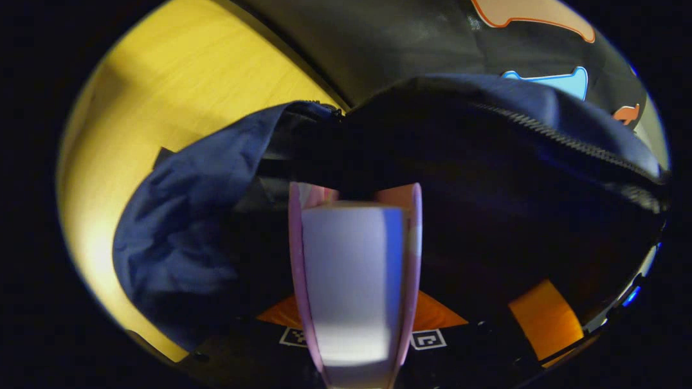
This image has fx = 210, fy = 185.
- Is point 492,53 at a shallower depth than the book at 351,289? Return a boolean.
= False
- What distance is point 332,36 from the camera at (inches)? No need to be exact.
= 9
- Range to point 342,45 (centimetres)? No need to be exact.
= 25
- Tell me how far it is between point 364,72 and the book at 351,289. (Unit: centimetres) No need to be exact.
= 36
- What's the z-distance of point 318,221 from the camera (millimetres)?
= 59
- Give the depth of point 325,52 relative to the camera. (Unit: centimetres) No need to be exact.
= 28
